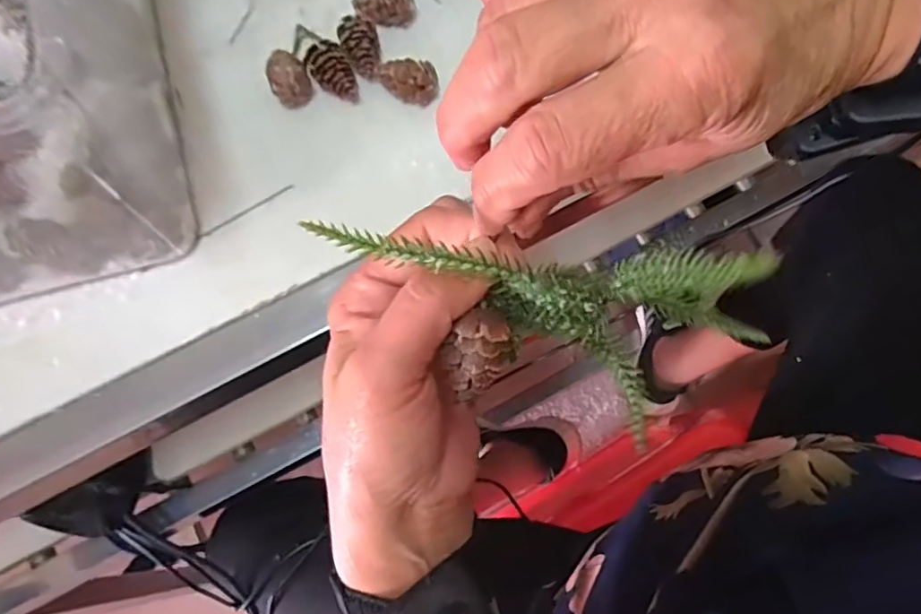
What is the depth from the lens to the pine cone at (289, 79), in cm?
35.1
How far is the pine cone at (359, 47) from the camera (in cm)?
35.5
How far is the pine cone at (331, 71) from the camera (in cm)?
35.1
